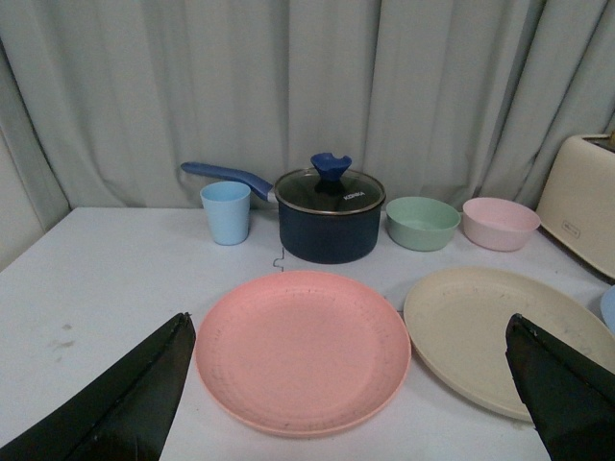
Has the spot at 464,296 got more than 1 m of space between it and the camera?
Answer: No.
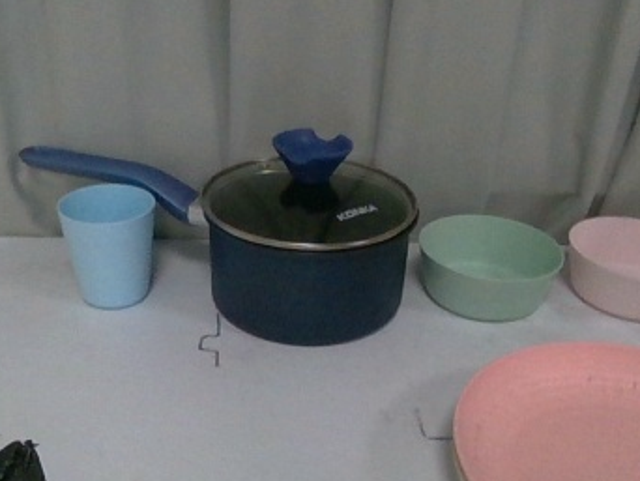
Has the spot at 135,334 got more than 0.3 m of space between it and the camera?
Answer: Yes.
